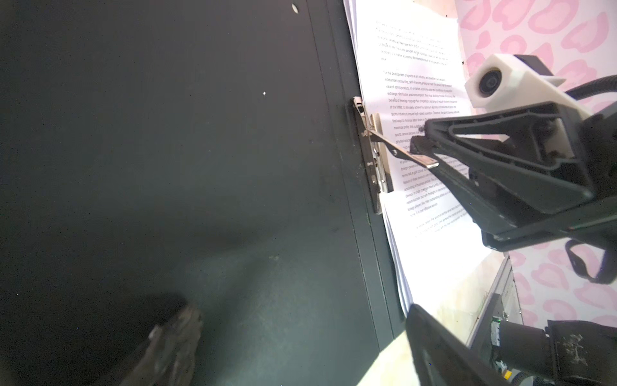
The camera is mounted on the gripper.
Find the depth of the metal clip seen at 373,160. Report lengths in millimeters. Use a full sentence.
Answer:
Measured from the camera, the metal clip seen at 373,160 is 193 millimeters away.
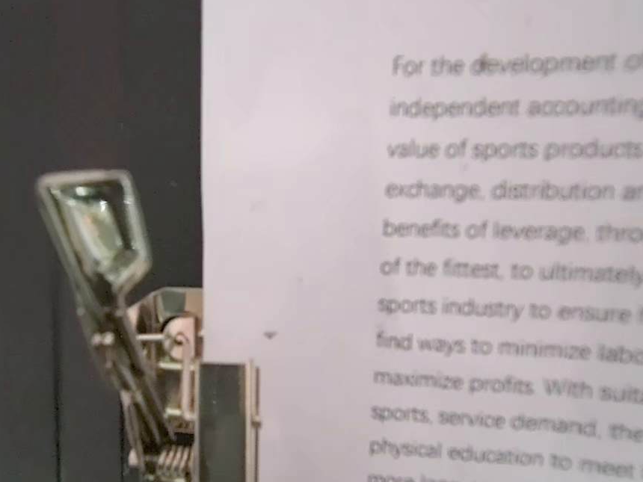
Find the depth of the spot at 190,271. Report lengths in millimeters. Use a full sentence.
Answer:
Measured from the camera, the spot at 190,271 is 106 millimeters away.
